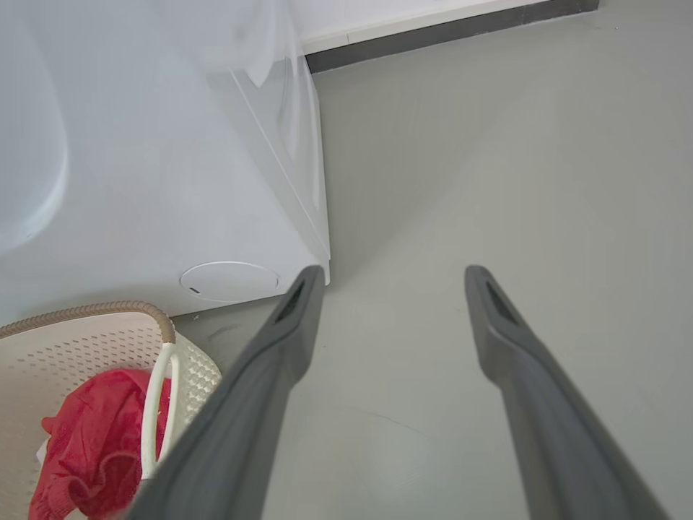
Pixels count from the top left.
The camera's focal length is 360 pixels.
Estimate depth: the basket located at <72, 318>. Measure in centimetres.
42.6 centimetres.
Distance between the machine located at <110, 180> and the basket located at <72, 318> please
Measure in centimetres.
21.0 centimetres.
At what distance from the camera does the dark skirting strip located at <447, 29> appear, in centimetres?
76.8 centimetres.
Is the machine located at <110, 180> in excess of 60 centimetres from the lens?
No.
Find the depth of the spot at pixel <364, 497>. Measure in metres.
0.395 metres.
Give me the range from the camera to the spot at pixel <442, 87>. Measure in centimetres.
72.0 centimetres.
